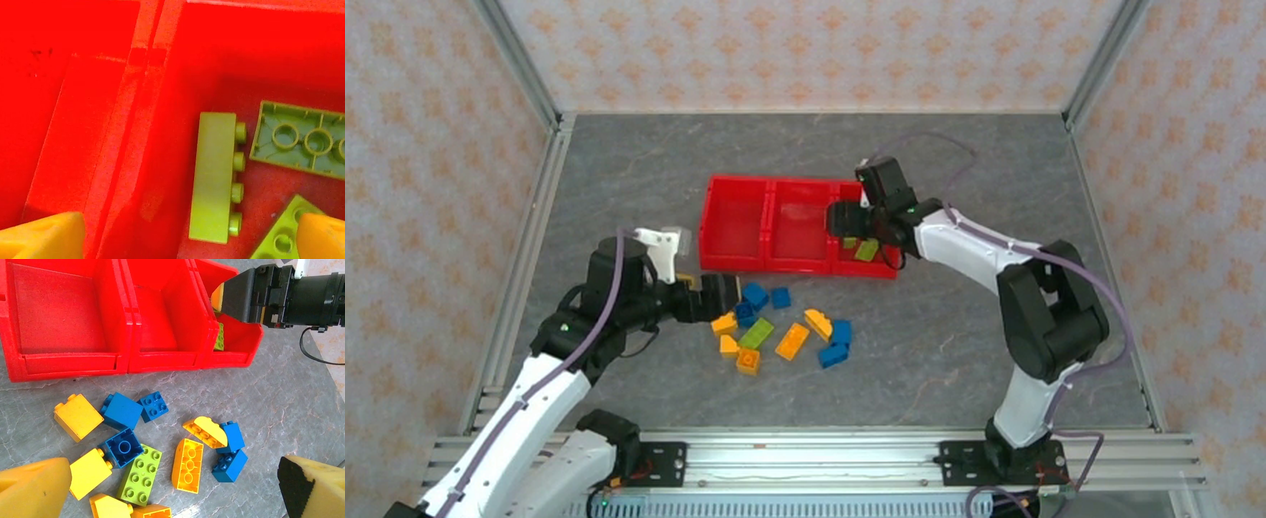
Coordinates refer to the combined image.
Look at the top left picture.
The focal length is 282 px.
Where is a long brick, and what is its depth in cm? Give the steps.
Position in the image: (215, 176)
Edges: (214, 240), (224, 113)
Size in the image = sqrt((224 - 214)^2 + (240 - 113)^2) = 127 px
Actual size ≈ 6.2 cm
Depth = focal length * actual size / size in the image = 282 * 6.2 / 127 = 13.8 cm
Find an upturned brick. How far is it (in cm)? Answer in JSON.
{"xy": [325, 143], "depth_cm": 13.9}
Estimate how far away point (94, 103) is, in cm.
20.5
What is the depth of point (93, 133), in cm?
20.1
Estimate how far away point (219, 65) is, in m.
0.153
